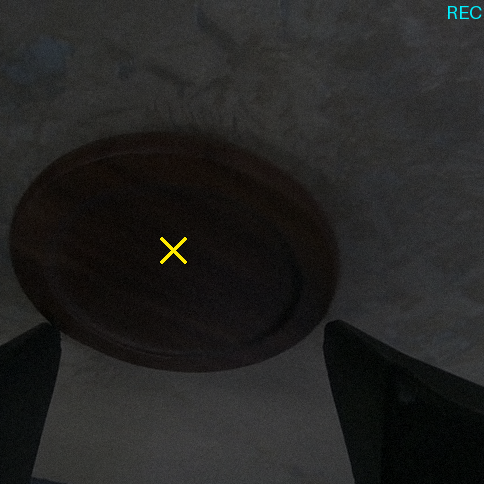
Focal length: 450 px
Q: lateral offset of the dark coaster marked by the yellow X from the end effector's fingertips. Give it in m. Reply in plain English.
About 0.004 m to the left, I think.
